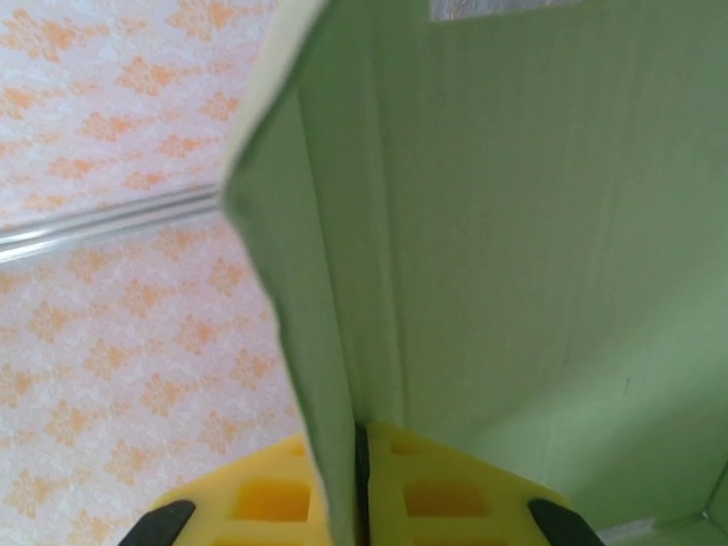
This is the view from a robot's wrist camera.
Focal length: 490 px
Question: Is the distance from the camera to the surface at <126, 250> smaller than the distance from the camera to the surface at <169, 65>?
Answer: No

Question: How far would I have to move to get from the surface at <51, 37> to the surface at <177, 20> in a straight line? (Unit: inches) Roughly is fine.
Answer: 4

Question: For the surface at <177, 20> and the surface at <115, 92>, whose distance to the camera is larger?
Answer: surface at <115, 92>

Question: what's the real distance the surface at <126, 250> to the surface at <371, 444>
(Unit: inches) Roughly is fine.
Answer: 28

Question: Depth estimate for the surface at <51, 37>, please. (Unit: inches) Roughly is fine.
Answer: 15

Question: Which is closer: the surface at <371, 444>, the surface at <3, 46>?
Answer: surface at <371, 444>

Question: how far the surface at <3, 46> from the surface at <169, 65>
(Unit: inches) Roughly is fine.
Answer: 5

